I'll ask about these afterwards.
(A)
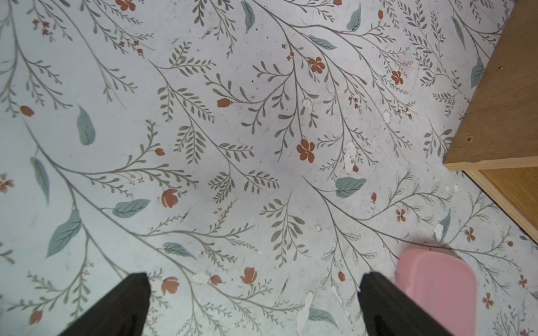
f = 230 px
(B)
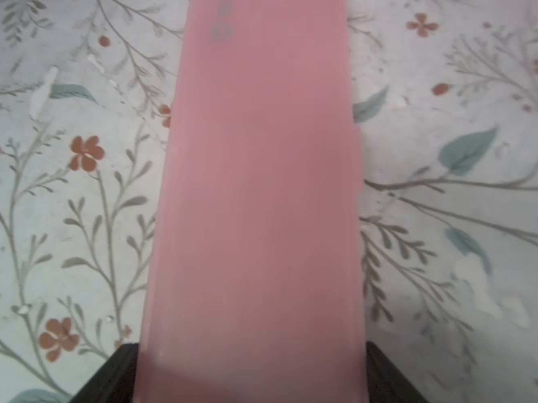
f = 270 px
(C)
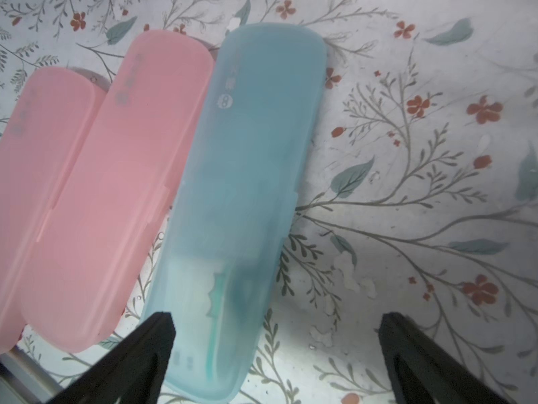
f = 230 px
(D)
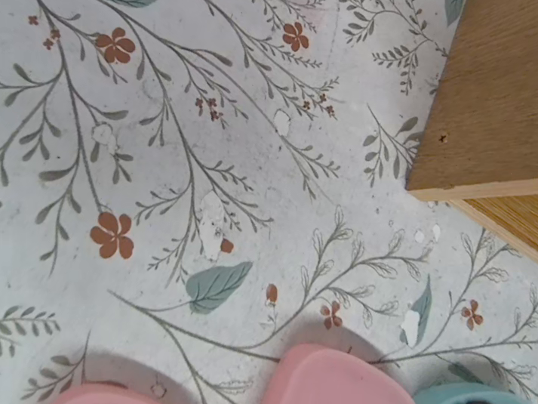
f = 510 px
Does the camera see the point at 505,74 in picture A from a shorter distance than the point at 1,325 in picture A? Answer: no
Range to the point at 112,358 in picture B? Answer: The camera's distance to the point at 112,358 in picture B comes out to 8.0 cm.
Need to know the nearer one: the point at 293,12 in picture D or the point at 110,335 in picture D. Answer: In the comparison between the point at 293,12 in picture D and the point at 110,335 in picture D, the closer to the camera is the point at 110,335 in picture D.
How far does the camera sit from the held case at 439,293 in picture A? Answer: The range from the camera to the held case at 439,293 in picture A is 22.4 cm.
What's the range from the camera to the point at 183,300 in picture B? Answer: The camera's distance to the point at 183,300 in picture B comes out to 10.5 cm.
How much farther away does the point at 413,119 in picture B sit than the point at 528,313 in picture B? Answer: The distance from the camera to the point at 413,119 in picture B exceeds that to the point at 528,313 in picture B by 2.4 cm.
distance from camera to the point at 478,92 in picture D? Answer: The camera sees the point at 478,92 in picture D at a depth of 25.1 cm.
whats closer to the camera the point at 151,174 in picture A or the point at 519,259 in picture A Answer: Depth-wise, of the point at 151,174 in picture A and the point at 519,259 in picture A, the nearer is the point at 151,174 in picture A.
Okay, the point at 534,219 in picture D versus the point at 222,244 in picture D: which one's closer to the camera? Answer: Between the point at 534,219 in picture D and the point at 222,244 in picture D, the one that comes first in depth is the point at 222,244 in picture D.
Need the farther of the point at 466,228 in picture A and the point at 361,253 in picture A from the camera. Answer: From the camera's viewpoint, the farther of the point at 466,228 in picture A and the point at 361,253 in picture A is the point at 466,228 in picture A.
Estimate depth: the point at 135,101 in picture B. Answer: The range from the camera to the point at 135,101 in picture B is 13.7 cm.
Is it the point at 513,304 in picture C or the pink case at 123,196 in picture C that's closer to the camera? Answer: Between the point at 513,304 in picture C and the pink case at 123,196 in picture C, the one that comes first in depth is the point at 513,304 in picture C.
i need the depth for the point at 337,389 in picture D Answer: Relative to the camera, the point at 337,389 in picture D sits at a depth of 22.5 cm.
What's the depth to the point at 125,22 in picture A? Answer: The z-distance from the camera to the point at 125,22 in picture A is 16.6 cm.
